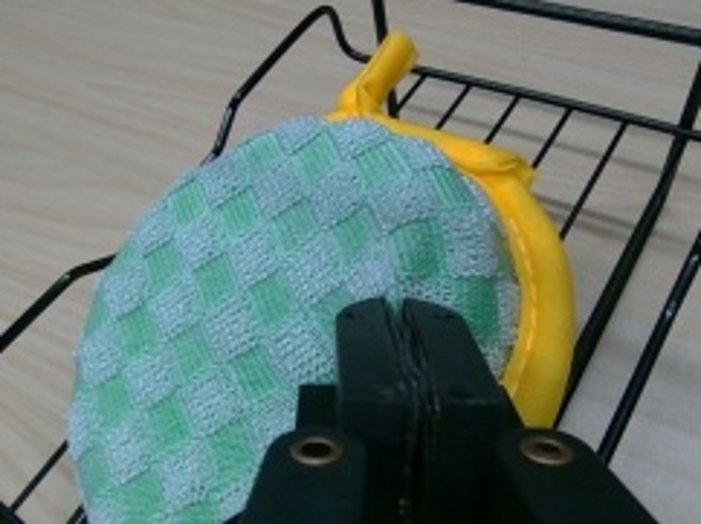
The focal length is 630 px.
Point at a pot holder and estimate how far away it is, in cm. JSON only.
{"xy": [357, 206], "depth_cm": 12.9}
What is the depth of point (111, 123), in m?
0.31
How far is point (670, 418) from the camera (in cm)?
17.5
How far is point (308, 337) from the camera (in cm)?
12.3
